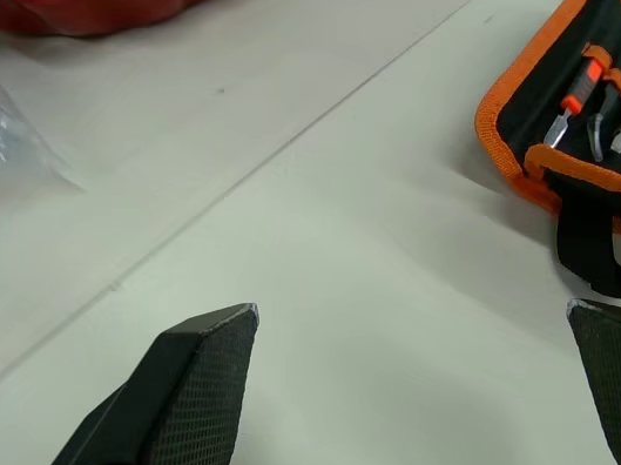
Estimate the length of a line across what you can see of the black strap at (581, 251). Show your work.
True size: about 2.3 cm
Endpoints: (560, 261), (611, 239)
Apparent size = sqrt((611 - 560)^2 + (261 - 239)^2) = 56 px
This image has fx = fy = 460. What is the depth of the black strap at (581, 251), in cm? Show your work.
Distance = focal length * true size / apparent size = 460 * 2.3 / 56 = 18.9 cm
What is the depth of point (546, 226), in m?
0.192
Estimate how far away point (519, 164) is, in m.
0.194
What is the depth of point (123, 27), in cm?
28.8
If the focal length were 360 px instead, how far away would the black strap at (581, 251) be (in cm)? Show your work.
Distance = focal length * true size / apparent size = 360 * 2.3 / 56 = 14.8 cm
